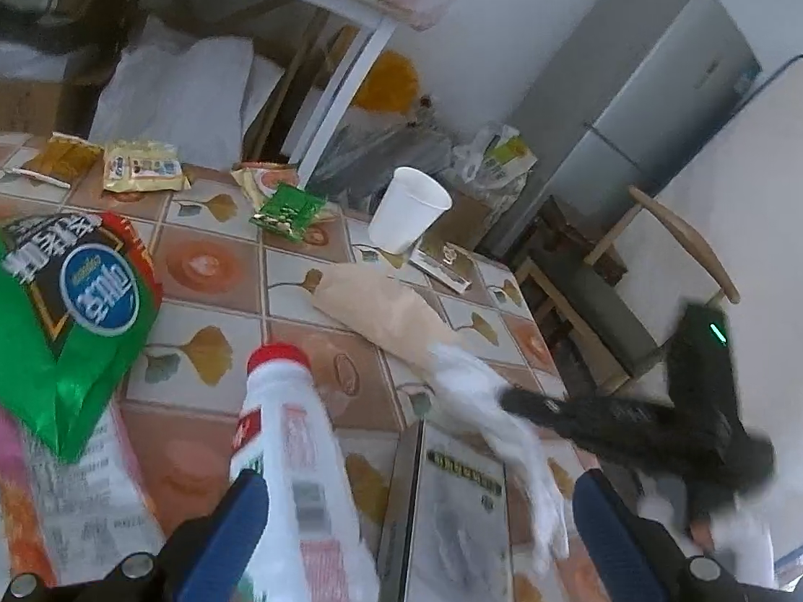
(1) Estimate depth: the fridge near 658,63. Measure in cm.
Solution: I'd estimate 126.4 cm.
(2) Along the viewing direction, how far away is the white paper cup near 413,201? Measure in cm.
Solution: 44.9 cm, roughly.
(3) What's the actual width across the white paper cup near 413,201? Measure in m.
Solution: It's about 0.061 m across.
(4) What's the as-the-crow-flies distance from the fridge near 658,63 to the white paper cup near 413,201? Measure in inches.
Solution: They're about 63.6 in apart.
